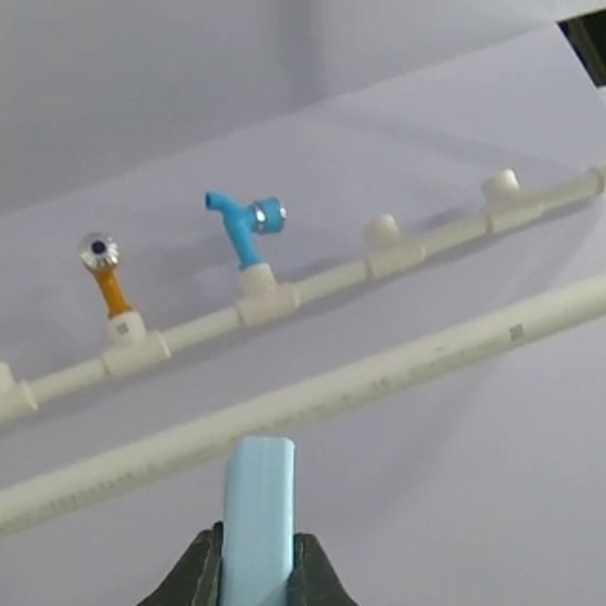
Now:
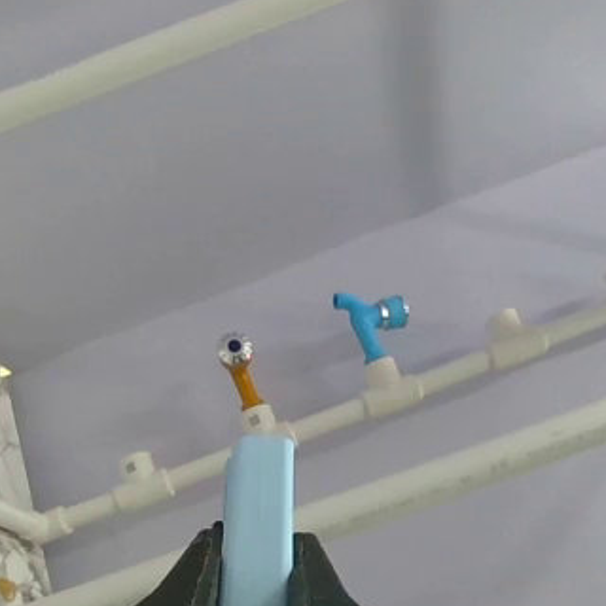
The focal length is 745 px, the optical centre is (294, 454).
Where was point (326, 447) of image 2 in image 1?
[199, 359]
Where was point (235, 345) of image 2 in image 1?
[99, 247]
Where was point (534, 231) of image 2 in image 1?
[413, 135]
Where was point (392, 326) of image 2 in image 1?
[268, 231]
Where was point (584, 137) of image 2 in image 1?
[465, 36]
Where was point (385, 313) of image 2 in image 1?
[260, 216]
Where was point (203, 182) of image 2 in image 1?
[57, 58]
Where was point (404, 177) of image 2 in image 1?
[280, 67]
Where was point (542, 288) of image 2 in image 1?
[419, 196]
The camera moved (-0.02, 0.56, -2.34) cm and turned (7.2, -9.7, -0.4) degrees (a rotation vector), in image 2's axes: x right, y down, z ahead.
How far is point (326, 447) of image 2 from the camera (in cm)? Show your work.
In image 1: (199, 359)
Lens distortion: small
Without the rotation = (199, 359) rotated by (-7.2, 9.7, 0.4) degrees = (326, 453)
Parallax in y = 453 - 447 = 6 px, too small to triangulate
Depth ≈ 87.6 cm
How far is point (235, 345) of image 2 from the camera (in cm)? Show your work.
In image 1: (99, 247)
Lens distortion: small
Without the rotation = (99, 247) rotated by (-7.2, 9.7, 0.4) degrees = (234, 349)
Parallax in y = 349 - 345 = 4 px, too small to triangulate
Depth ≈ 80.4 cm
